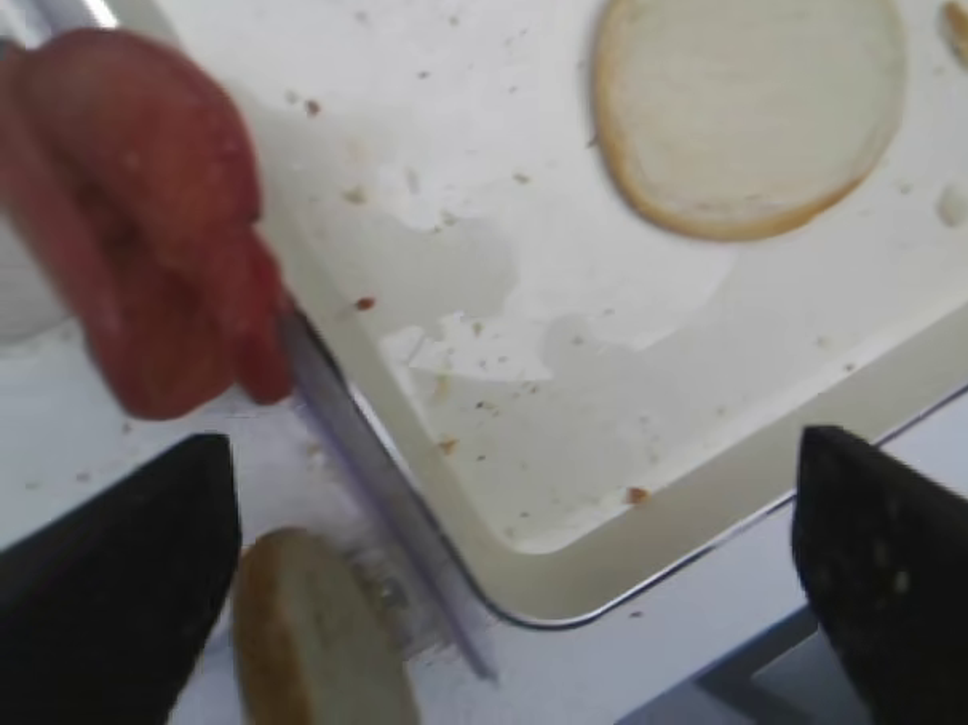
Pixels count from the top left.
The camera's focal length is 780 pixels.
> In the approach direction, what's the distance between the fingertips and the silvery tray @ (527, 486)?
10.1 centimeters
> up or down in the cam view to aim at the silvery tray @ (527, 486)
down
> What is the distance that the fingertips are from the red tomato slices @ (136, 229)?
10.2 centimeters
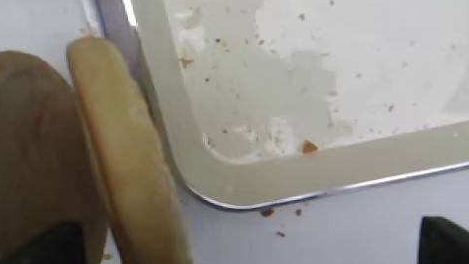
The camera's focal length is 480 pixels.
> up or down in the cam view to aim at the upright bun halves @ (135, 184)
up
